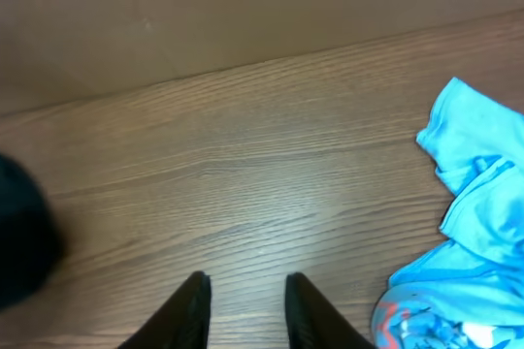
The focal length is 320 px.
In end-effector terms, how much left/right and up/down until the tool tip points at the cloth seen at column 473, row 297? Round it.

right by 26 cm, down by 21 cm

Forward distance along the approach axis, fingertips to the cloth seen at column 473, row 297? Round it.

about 20 cm

